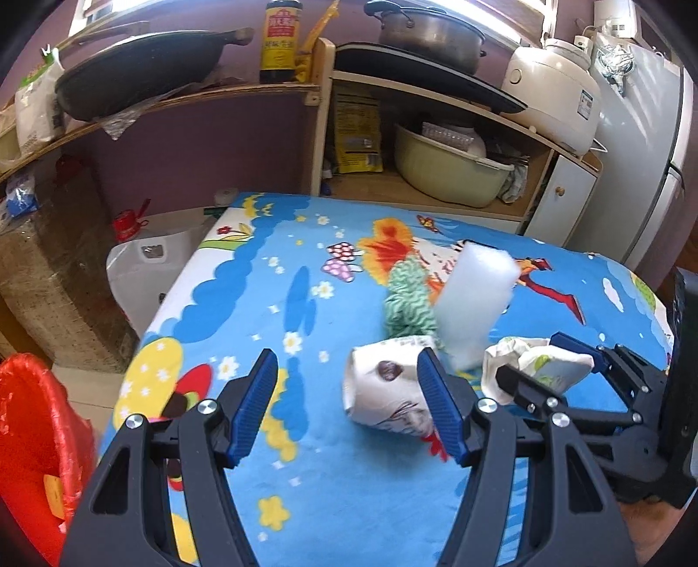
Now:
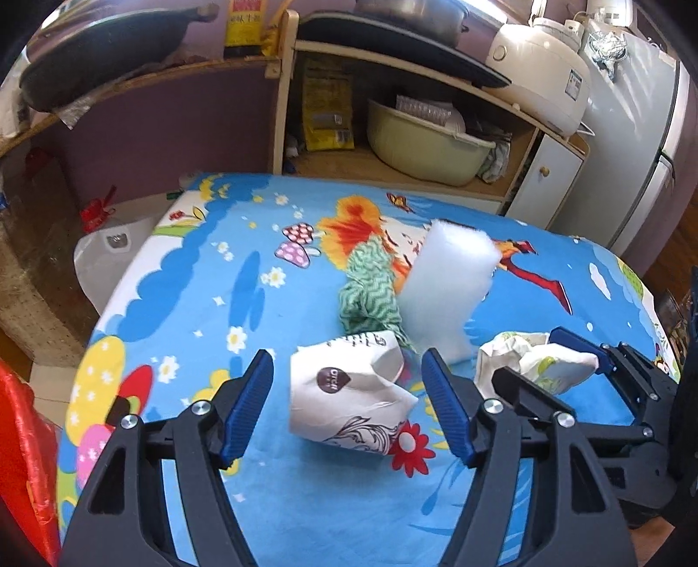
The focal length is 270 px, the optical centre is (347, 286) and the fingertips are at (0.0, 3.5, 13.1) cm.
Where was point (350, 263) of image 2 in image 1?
[391, 278]
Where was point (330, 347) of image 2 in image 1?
[384, 346]
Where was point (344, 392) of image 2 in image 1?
[398, 381]
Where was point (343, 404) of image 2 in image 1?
[397, 391]
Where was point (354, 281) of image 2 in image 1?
[397, 294]
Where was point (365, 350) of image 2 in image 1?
[412, 349]
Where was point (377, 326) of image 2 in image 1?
[417, 332]
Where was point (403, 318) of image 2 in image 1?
[439, 325]
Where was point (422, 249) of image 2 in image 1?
[453, 267]
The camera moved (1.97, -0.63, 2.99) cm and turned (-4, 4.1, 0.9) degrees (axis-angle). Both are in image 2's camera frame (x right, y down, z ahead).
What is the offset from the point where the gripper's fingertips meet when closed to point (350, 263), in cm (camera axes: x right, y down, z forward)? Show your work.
Match in image 1: (391, 278)
Lens distortion: small
Without the rotation = (391, 278) rotated by (4, -4.1, -0.9) degrees = (371, 259)
Shift in x = 371 - 350 = 21 px
Pixels from centre = 371 - 347 = 24 px
Depth = (focal length * move right - pixels from centre * move ahead) / shift = (270 * 1.97 - 24 * 2.99) / 21 = (531.9 - 71.76) / 21 = 460.14 / 21 = 21.9 cm
Right of the camera = (x - centre x) * depth / focal length = (350 - 347) * 21.9 / 270 = 0.2 cm
Down from the camera = (y - centre y) * depth / focal length = (263 - 286) * 21.9 / 270 = -1.9 cm
Offset = (right, down, depth) - fingertips = (0.2, -1.9, 21.9) - (0.0, 3.5, 13.1) = (0.2, -5.4, 8.8) cm
Between the fingers? no
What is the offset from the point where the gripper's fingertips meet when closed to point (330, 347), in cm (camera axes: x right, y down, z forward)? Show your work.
Match in image 1: (384, 346)
Lens distortion: small
Without the rotation = (384, 346) rotated by (4, -4.1, -0.9) degrees = (365, 326)
Shift in x = 365 - 330 = 35 px
Pixels from centre = 365 - 347 = 18 px
Depth = (focal length * move right - pixels from centre * move ahead) / shift = (270 * 1.97 - 18 * 2.99) / 35 = (531.9 - 53.82) / 35 = 478.08 / 35 = 13.7 cm
Right of the camera = (x - centre x) * depth / focal length = (330 - 347) * 13.7 / 270 = -0.9 cm
Down from the camera = (y - centre y) * depth / focal length = (347 - 286) * 13.7 / 270 = 3.1 cm
Offset = (right, down, depth) - fingertips = (-0.9, 3.1, 13.7) - (0.0, 3.5, 13.1) = (-0.9, -0.4, 0.6) cm
Between the fingers? maybe
